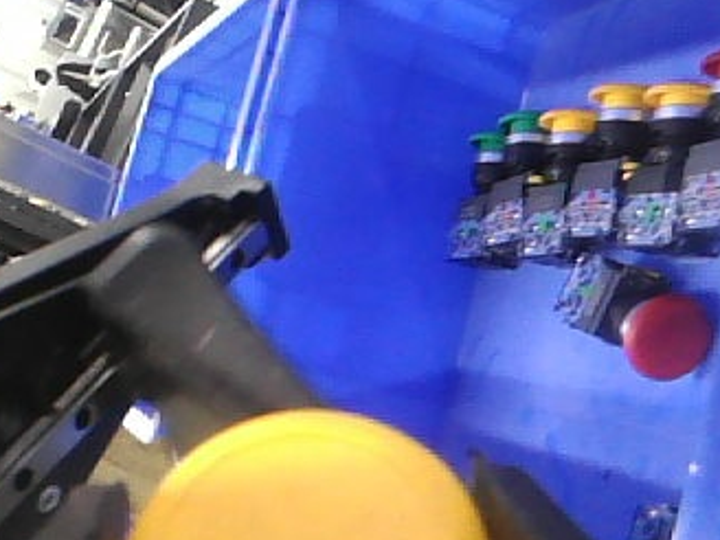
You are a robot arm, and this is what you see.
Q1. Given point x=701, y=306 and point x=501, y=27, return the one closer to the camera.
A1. point x=701, y=306

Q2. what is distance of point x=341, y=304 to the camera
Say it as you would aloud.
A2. sixty-four centimetres

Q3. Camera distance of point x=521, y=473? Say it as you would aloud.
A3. eleven centimetres

